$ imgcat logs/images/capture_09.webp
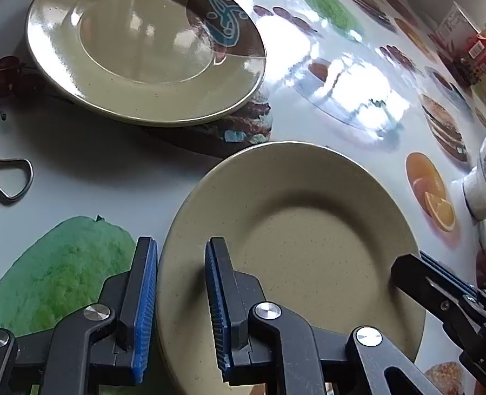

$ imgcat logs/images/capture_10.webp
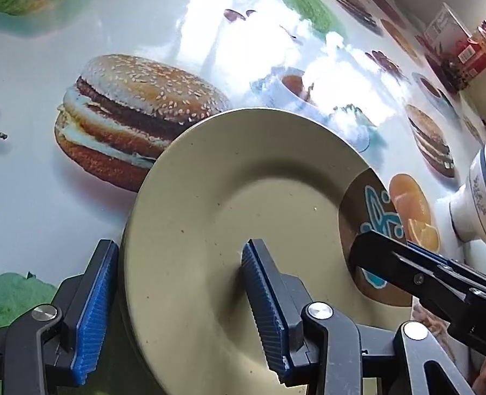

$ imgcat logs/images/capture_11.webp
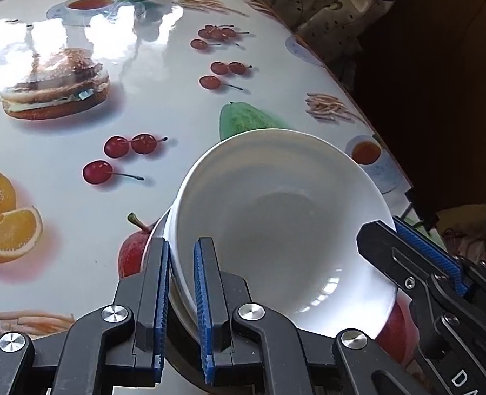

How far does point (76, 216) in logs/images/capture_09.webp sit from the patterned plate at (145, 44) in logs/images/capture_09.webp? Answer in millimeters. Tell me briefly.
Roughly 110 millimetres in a straight line.
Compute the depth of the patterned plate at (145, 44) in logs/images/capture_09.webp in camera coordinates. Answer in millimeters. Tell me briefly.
Around 174 millimetres.
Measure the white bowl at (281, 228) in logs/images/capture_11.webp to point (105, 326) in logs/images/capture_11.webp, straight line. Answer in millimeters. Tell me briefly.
Roughly 109 millimetres in a straight line.
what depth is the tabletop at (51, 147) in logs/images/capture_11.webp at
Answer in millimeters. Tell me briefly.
Around 201 millimetres.
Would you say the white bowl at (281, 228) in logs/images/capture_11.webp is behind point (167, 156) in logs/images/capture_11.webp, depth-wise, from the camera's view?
no
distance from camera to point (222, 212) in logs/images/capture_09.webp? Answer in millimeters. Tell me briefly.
Somewhere near 137 millimetres.
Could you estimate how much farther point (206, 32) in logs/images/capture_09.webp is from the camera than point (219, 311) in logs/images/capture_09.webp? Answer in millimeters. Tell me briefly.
116 millimetres behind.
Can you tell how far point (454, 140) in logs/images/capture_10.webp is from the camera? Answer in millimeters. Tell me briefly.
About 374 millimetres.
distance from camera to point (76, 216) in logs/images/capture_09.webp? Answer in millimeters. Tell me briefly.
Depth: 130 millimetres.
